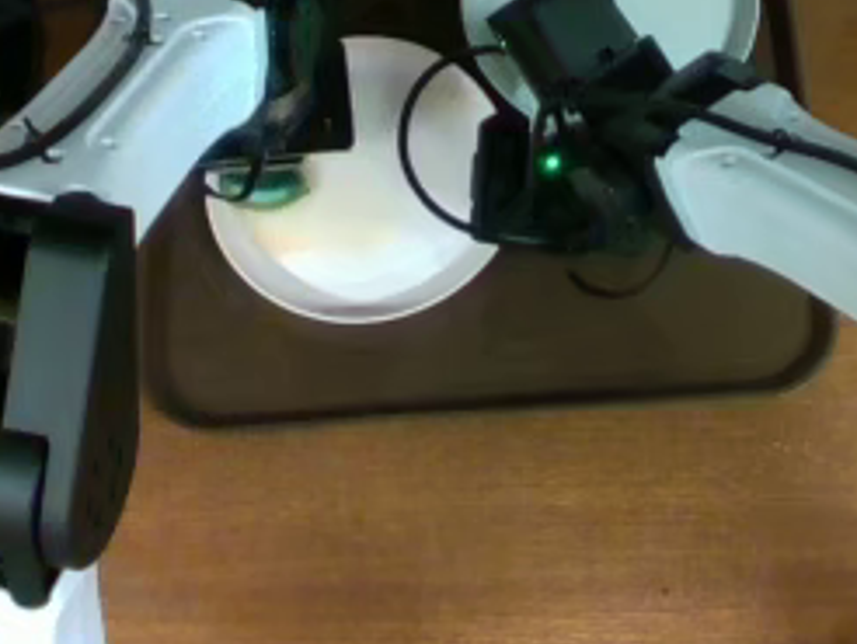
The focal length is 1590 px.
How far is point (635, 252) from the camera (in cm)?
87.1
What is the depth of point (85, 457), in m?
0.51
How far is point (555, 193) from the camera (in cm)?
82.6
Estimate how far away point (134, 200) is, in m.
0.57
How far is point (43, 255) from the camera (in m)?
0.50
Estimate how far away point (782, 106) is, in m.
0.66
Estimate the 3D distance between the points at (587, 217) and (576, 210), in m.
0.006
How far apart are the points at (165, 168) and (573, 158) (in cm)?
25.9
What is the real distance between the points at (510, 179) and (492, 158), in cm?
1.5
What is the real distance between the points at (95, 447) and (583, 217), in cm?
35.2
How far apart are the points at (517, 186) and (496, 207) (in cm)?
1.7
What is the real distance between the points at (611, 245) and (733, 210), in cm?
22.4
